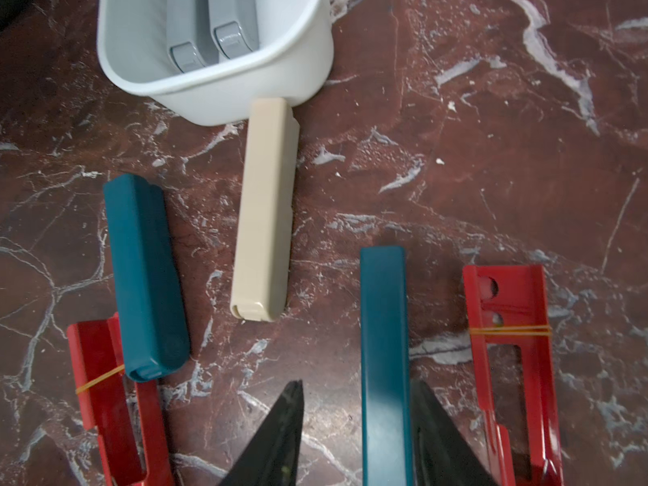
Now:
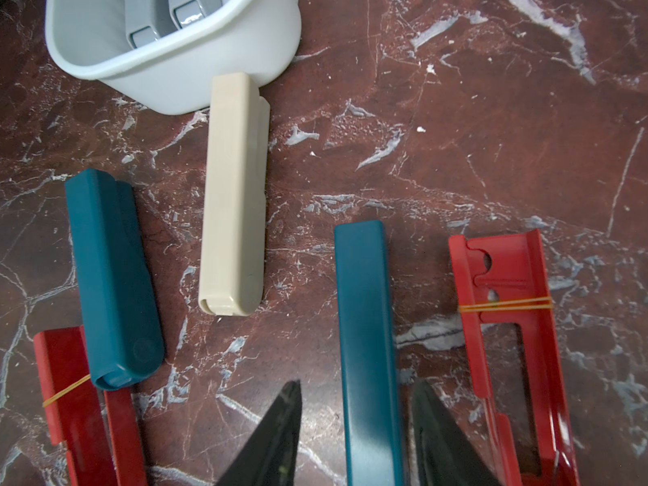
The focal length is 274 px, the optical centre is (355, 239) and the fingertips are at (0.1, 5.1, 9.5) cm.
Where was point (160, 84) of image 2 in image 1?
[202, 102]
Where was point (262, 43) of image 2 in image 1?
[300, 72]
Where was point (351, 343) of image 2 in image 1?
[371, 353]
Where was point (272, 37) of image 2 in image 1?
[309, 67]
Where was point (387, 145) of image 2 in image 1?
[408, 172]
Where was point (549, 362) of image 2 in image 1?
[544, 381]
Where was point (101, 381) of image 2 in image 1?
[134, 374]
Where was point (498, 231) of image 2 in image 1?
[505, 261]
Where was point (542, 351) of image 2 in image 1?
[538, 371]
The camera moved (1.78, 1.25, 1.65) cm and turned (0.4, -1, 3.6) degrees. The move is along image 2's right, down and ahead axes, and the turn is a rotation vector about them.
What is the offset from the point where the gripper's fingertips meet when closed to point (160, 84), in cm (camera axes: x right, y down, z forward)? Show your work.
Same point in image 1: (202, 102)
Lens distortion: small
Corrected for the turn = (202, 102) rotated by (-0.4, 1, -3.6) degrees = (201, 115)
Shift in x = 201 - 160 = 41 px
Pixels from centre = 201 - 355 = -154 px
Depth = (focal length · move right - pixels from centre · move ahead) / shift = (274 · 1.78 - (-154) · 1.65) / 41 = (487.72 - (-254.1)) / 41 = 741.82 / 41 = 18.1 cm
Right of the camera ≈ -12.9 cm
Down from the camera ≈ -9.6 cm
Offset = (right, down, depth) - fingertips = (-12.9, -9.6, 18.1) - (0.1, 5.1, 9.5) = (-13.0, -14.7, 8.6) cm
Is that point where the fingertips would close? no
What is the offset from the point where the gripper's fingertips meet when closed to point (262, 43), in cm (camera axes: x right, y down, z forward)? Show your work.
Same point in image 1: (300, 72)
Lens distortion: small
Corrected for the turn = (300, 72) rotated by (-0.4, 1, -3.6) degrees = (295, 79)
Shift in y = 79 - 43 = 36 px
Pixels from centre = 79 - 239 = -160 px
Depth = (focal length · move down - pixels from centre · move ahead) / shift = (274 · 1.25 - (-160) · 1.65) / 36 = (342.5 - (-264)) / 36 = 606.5 / 36 = 16.8 cm
Right of the camera ≈ -5.7 cm
Down from the camera ≈ -11.3 cm
Offset = (right, down, depth) - fingertips = (-5.7, -11.3, 16.8) - (0.1, 5.1, 9.5) = (-5.8, -16.4, 7.3) cm
Is that point where the fingertips would close? no
